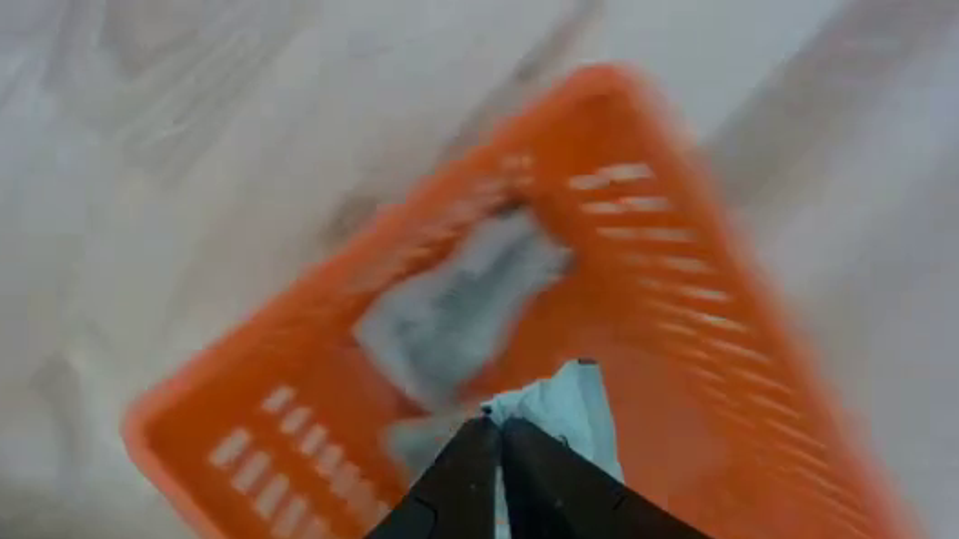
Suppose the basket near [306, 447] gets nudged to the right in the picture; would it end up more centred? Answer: Yes.
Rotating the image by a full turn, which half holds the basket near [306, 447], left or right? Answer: Left.
